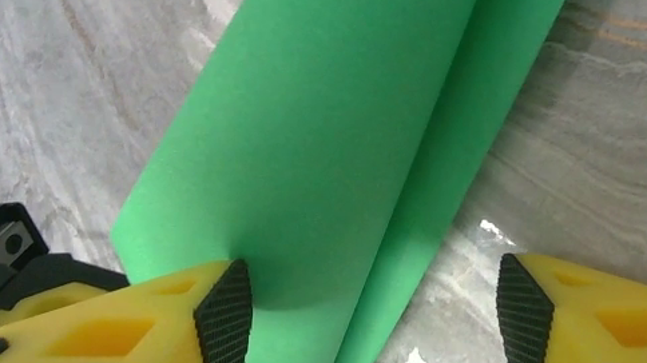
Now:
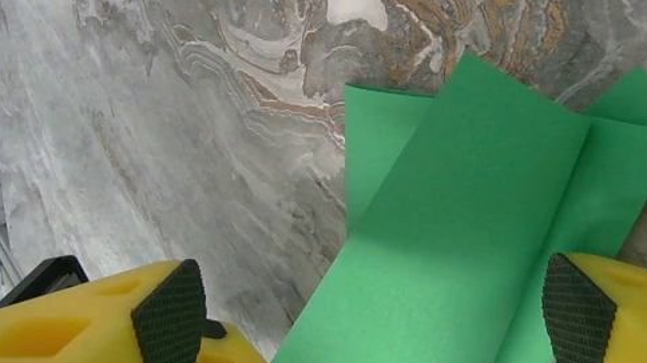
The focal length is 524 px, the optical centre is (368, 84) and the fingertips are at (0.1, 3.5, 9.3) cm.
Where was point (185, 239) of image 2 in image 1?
[138, 89]
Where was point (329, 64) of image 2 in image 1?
out of view
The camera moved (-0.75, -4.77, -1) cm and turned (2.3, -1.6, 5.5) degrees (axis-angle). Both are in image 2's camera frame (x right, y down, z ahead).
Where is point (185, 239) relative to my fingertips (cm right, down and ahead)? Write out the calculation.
In image 1: (138, 89)
Lens distortion: small
With the camera's turn undone = (138, 89) rotated by (-2.3, 1.6, -5.5) degrees = (157, 131)
Disparity in y = 131 - 239 = -108 px
Pixels from centre = 131 - 84 = 47 px
Depth = (focal length · move down - pixels from centre · move ahead) / disparity = (524 · (-4.77) - 47 · (-1)) / (-108) = (-2499.48 - (-47)) / (-108) = -2452.48 / (-108) = 22.7 cm
Right of the camera = (x - centre x) · depth / focal length = (185 - 368) · 22.7 / 524 = -7.9 cm
Down from the camera = (y - centre y) · depth / focal length = (239 - 84) · 22.7 / 524 = 6.7 cm
From the fingertips = (right, down, depth) - fingertips = (-7.9, 6.7, 22.7) - (0.1, 3.5, 9.3) = (-8.0, 3.2, 13.4) cm
Would closing now pinch that exact spot? no
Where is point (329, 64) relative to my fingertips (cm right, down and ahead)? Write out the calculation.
In image 1: out of view, so can't triangulate
Depth by eye ≈ 14.0 cm
Right of the camera = (x - centre x) · depth / focal length = (329 - 368) · 14.0 / 524 = -1.0 cm
Down from the camera = (y - centre y) · depth / focal length = (64 - 84) · 14.0 / 524 = -0.5 cm
From the fingertips = (right, down, depth) - fingertips = (-1.0, -0.5, 14.0) - (0.1, 3.5, 9.3) = (-1.1, -4.0, 4.7) cm
Would closing now pinch that exact spot? no
